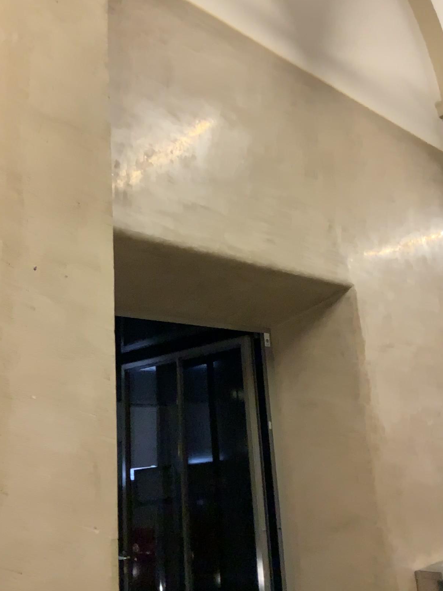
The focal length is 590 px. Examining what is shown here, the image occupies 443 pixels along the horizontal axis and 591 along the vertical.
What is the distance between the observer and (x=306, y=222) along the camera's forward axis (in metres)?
3.64

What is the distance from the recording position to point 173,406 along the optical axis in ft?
14.4

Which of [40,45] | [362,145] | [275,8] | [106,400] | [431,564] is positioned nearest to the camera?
[106,400]

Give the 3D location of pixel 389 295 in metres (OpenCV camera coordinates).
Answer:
(1.17, 0.00, 4.13)

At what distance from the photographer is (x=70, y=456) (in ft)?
6.61

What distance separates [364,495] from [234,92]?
8.22ft

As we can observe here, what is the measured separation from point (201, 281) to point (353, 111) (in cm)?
208

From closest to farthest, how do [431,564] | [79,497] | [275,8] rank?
[79,497] → [431,564] → [275,8]

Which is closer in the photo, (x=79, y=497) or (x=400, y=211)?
(x=79, y=497)

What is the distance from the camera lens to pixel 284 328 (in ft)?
13.0

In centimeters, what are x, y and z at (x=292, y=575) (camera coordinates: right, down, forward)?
(44, 172, 362)

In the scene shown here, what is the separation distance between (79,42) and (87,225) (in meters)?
0.83

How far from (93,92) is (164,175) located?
0.56 metres

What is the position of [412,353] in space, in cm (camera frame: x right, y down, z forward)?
(134, 41, 416)

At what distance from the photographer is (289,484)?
3.76 m

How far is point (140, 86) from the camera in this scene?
2905mm

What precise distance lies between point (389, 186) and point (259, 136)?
144cm

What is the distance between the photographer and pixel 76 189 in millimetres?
2304

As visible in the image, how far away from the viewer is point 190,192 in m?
3.00

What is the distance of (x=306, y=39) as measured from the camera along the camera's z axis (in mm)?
4184

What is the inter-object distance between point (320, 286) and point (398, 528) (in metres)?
1.52

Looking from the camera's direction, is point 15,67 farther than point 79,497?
Yes

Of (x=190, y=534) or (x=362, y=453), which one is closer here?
(x=362, y=453)
